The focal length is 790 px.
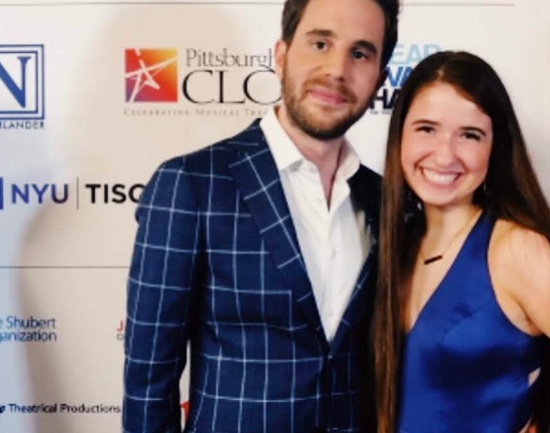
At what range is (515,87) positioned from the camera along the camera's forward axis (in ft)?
5.99

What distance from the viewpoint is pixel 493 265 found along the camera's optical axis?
1353mm

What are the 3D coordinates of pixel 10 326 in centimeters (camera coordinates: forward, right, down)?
(198, -64, 27)

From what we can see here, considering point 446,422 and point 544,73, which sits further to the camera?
point 544,73

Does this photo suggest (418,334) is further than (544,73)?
No

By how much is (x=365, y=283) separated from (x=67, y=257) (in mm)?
833

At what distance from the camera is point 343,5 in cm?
155

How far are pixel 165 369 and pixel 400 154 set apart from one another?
56 centimetres

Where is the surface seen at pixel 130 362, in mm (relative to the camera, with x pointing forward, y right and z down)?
(1397, -249, 252)

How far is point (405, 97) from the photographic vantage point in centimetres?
143

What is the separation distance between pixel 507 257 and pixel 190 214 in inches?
21.4

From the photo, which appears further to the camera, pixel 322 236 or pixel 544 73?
pixel 544 73

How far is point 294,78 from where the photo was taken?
1.53 meters

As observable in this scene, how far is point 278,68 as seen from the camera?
5.99 feet

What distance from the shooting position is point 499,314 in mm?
1334

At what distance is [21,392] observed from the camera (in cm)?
199

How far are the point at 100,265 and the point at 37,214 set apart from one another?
0.64 ft

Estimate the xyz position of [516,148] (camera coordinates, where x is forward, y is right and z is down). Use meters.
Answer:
(1.37, 0.42, -0.12)

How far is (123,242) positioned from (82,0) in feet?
1.92

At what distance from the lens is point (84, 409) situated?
198 centimetres

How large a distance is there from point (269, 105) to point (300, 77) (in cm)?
38
